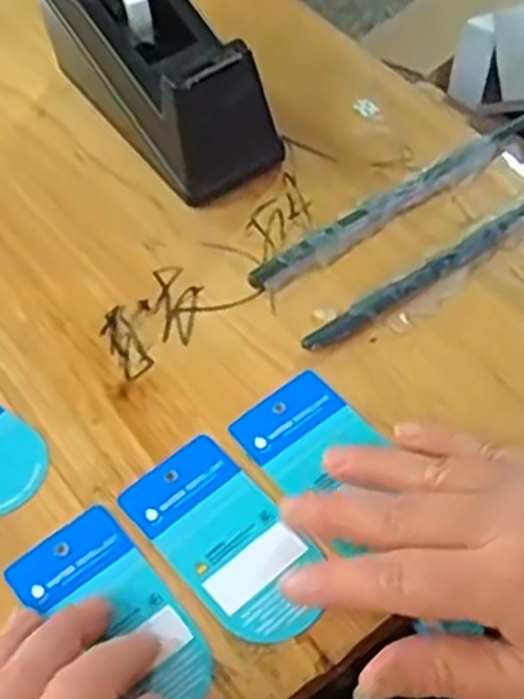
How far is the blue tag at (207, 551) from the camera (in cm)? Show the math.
Endpoints: (162, 462), (308, 629)
Actual span ≈ 8.8 cm
Apparent span = √((308 - 162)² + (629 - 462)²) = 222 px
Focal length ≈ 850 px
Distance from the camera = focal length × actual span / apparent span = 850 × 8.8 / 222 = 33.7 cm
